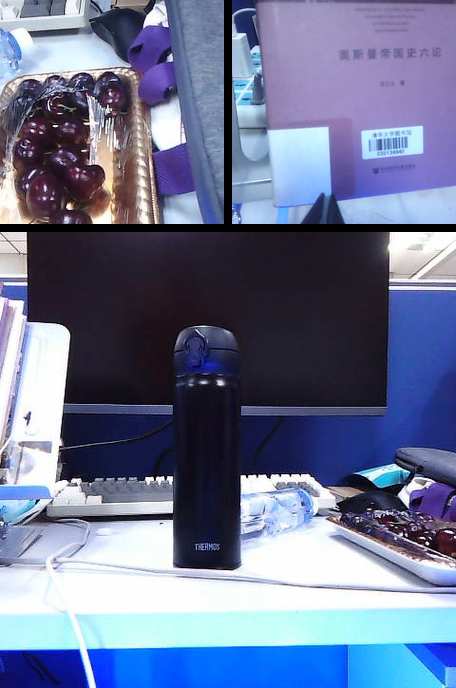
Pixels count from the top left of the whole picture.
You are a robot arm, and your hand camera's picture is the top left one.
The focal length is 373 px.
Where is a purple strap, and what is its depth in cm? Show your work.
Location: (170, 170)
Endpoints: (168, 149), (177, 194)
Span in the image = √((177 − 168)² + (194 − 149)²) = 46 px
True span ≈ 3.3 cm
Distance = focal length × true span / span in the image = 373 × 3.3 / 46 = 26.8 cm
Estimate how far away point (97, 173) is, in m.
0.27
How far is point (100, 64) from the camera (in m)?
0.44
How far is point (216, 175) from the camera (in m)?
0.20
